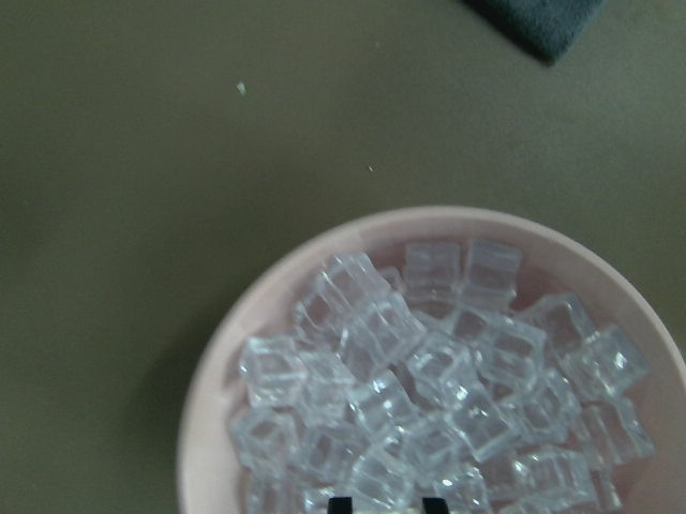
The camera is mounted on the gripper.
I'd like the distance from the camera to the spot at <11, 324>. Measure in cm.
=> 27.8cm.
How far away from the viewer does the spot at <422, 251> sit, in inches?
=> 8.8in.
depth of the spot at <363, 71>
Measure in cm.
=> 27.6cm.
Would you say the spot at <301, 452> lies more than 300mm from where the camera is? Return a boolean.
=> False
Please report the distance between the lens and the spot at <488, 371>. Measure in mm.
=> 217mm.
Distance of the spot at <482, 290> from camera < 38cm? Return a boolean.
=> True
